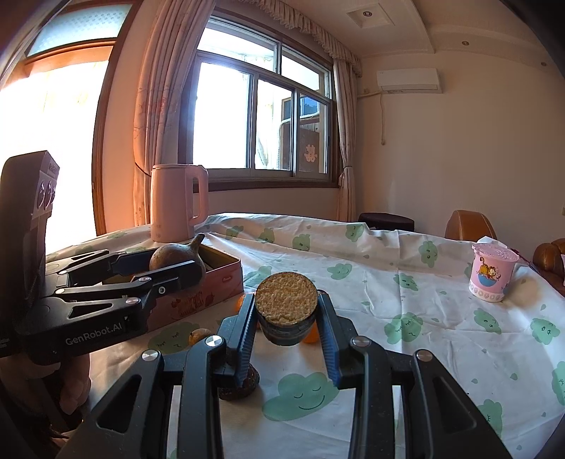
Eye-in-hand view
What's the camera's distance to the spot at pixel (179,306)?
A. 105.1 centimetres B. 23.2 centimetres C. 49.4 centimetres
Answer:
B
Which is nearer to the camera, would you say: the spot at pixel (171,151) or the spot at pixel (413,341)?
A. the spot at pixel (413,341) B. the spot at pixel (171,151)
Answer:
A
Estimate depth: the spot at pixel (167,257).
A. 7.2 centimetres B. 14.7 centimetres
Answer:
B
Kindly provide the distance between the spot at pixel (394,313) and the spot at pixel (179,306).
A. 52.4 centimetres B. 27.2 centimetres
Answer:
B
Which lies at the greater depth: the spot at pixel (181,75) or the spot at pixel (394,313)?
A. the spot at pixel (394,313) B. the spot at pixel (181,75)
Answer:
B
